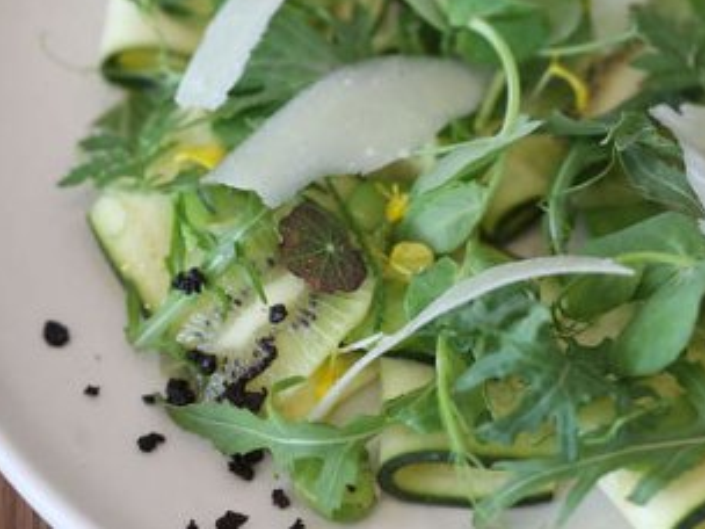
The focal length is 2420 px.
viewer distance to the salad stem at 506,73 (inches) = 19
